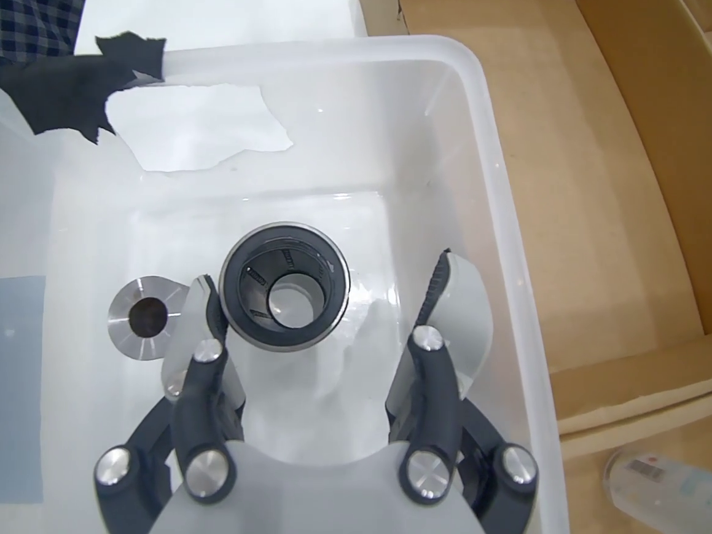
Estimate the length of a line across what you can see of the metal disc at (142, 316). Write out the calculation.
Physical size ≈ 3.7 cm
Edge pixels: (128, 356), (157, 276)
Size in the image = √((157 - 128)² + (356 - 276)²) = 85 px
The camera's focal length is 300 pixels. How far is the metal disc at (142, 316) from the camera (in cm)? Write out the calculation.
Depth = focal length × physical size / size in the image = 300 × 3.7 / 85 = 13.1 cm
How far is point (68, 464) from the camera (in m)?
0.162
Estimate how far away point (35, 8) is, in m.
0.297
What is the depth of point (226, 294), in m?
0.106
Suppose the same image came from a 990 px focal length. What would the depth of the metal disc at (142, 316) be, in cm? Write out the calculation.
Depth = focal length × physical size / size in the image = 990 × 3.7 / 85 = 43.1 cm
